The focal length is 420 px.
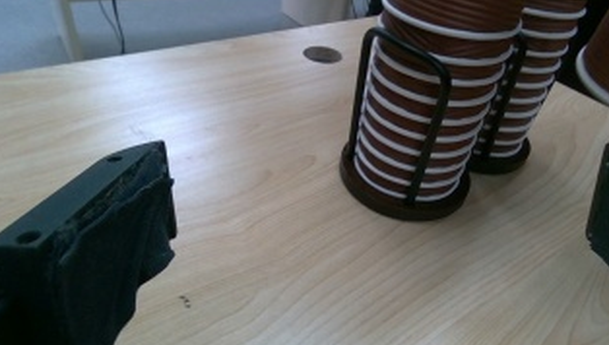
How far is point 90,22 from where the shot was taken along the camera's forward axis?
1.84 meters

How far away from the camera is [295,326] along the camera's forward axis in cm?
24.2

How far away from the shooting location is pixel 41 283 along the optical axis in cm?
6.0

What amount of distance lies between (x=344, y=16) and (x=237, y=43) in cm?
164.5

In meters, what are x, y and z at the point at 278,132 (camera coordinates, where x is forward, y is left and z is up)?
(0.385, 0.023, 0.036)

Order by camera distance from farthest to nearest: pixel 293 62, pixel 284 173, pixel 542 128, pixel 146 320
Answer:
pixel 293 62 > pixel 542 128 > pixel 284 173 > pixel 146 320

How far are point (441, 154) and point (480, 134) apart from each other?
0.09m

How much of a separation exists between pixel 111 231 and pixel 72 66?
0.45 metres

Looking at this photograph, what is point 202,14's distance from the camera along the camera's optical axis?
2345 millimetres

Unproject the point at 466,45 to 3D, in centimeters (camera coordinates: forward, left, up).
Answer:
(22.9, -9.2, 7.2)

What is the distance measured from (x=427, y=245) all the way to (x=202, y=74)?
29.9cm

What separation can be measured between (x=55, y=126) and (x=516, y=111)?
0.39 metres

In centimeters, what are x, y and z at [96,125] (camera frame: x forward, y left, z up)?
(37.3, 17.8, 4.1)

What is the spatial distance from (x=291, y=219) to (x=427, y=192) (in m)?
0.10

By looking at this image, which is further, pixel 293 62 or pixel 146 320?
pixel 293 62

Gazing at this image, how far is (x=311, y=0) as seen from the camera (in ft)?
7.28

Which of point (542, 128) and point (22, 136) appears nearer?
point (22, 136)

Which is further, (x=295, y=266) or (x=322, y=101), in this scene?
(x=322, y=101)

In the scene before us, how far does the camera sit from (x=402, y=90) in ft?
0.85

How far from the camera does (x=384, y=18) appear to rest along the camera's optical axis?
0.26 meters

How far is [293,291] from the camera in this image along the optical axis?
259 millimetres

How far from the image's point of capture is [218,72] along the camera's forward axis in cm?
46.4

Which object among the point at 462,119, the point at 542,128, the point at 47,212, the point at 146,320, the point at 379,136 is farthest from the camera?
the point at 542,128
